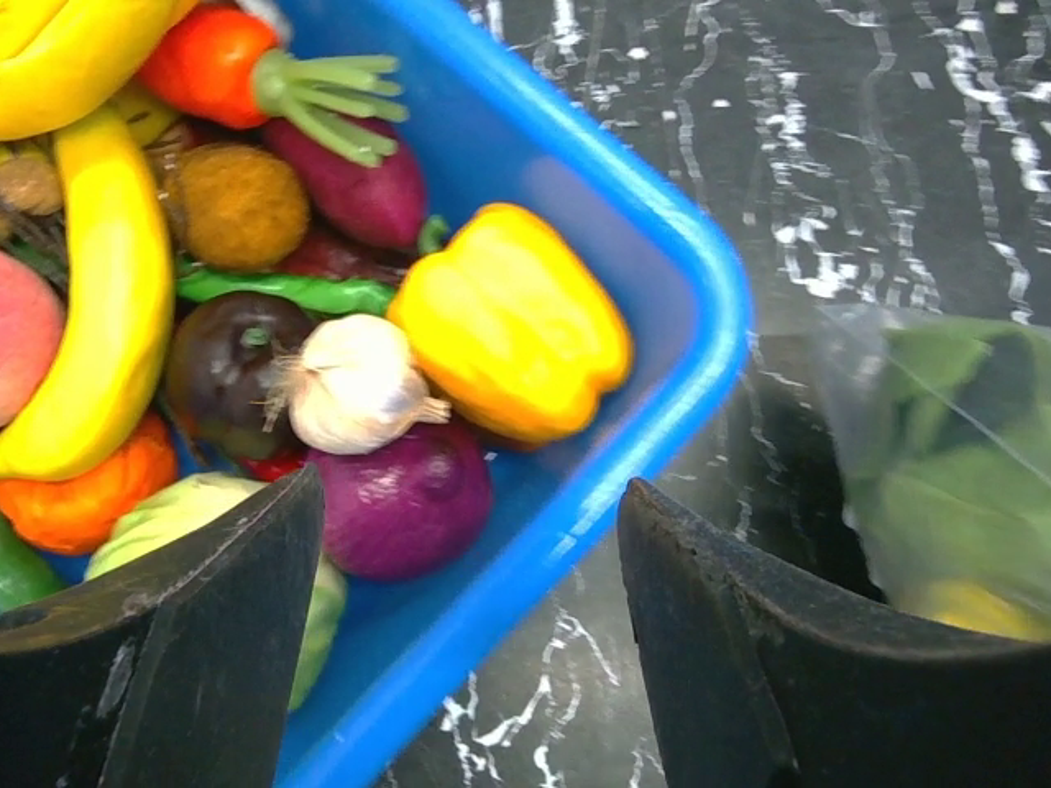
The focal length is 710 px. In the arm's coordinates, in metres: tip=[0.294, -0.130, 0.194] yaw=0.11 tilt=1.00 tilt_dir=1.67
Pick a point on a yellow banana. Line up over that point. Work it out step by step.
Yellow banana: at (76, 422)
Where the gripper would land: (472, 490)
Gap right in the image ~ -0.140 m
Gap up in the image ~ 0.025 m
Image right, in the arm's axes = (cos(yaw), sin(yaw)) = (cos(0.11), sin(0.11)) = (0.994, 0.110)
Image up, in the arm's axes = (-sin(yaw), cos(yaw)) = (-0.110, 0.994)
Move = gap right * image right + gap up * image up = -0.140 * (0.994, 0.110) + 0.025 * (-0.110, 0.994) = (-0.142, 0.009) m
Target = tip + move = (0.294, -0.130) + (-0.142, 0.009) = (0.152, -0.121) m
Length of the move = sqrt((-0.142)**2 + 0.009**2) = 0.142 m
Already lined up (within 0.02 m)? 0.142 >= 0.02, so no
